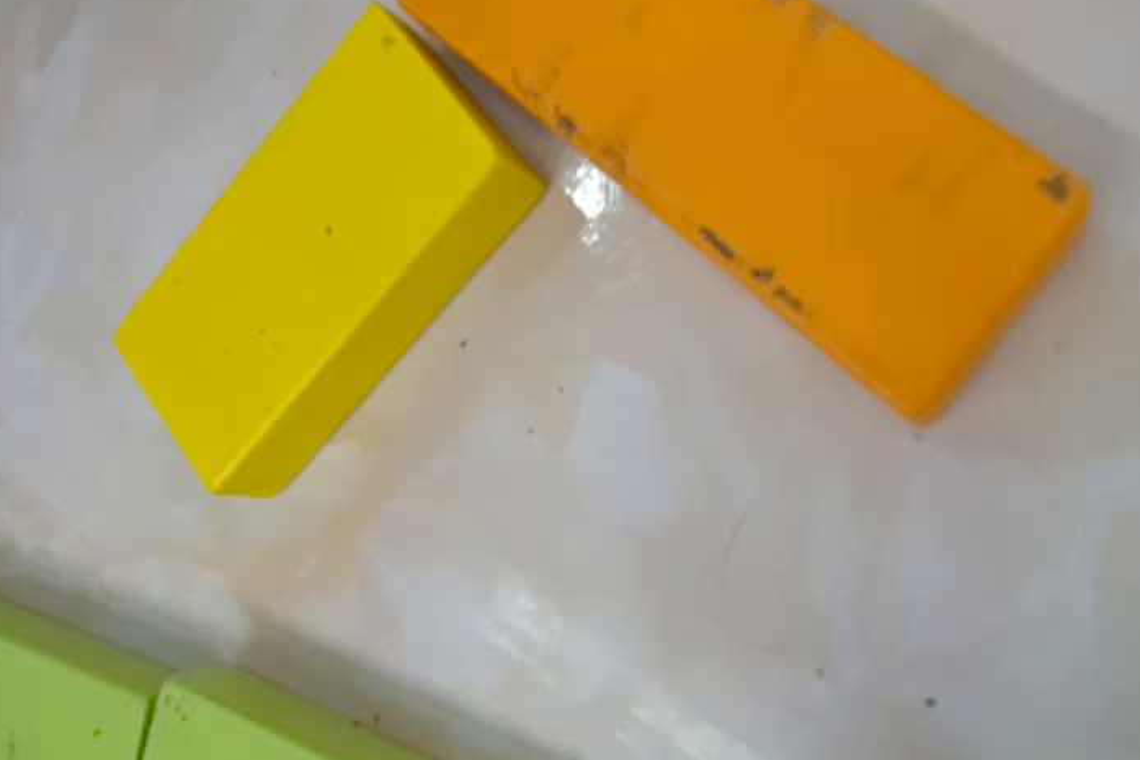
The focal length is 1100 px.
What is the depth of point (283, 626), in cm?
16.5
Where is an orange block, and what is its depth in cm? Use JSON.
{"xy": [871, 206], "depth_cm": 12.1}
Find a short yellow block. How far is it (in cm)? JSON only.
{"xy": [381, 193], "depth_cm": 14.4}
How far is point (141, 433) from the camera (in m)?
0.178
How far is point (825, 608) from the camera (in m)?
0.134
